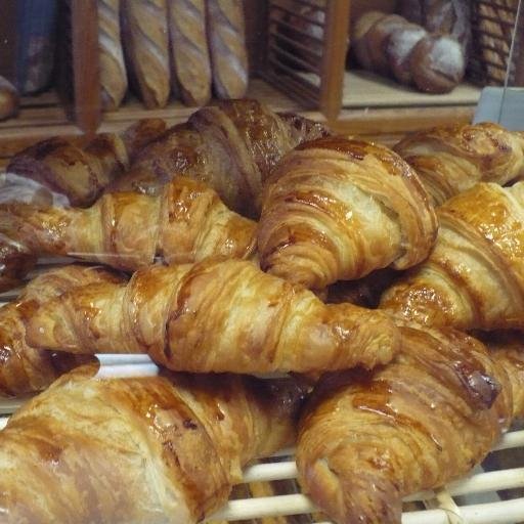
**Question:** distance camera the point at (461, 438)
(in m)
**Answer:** around 0.512 metres

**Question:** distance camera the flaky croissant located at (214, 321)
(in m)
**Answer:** around 0.491 metres

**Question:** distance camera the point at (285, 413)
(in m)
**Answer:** around 0.533 metres

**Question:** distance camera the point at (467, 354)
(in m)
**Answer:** around 0.521 metres

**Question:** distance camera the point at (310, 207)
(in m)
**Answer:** around 0.540 metres

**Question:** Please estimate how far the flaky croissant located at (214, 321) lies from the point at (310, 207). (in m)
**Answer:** around 0.083 metres

